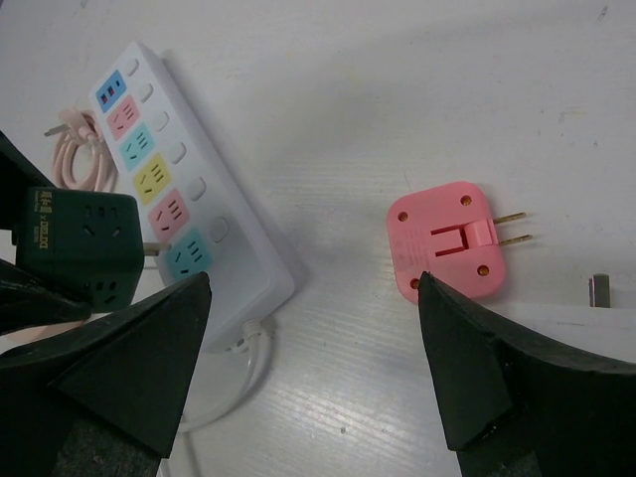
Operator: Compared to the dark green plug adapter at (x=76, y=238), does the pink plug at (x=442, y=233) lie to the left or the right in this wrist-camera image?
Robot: Right
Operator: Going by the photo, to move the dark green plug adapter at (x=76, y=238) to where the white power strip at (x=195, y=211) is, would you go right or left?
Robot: Right
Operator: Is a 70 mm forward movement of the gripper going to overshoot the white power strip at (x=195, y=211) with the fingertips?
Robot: No
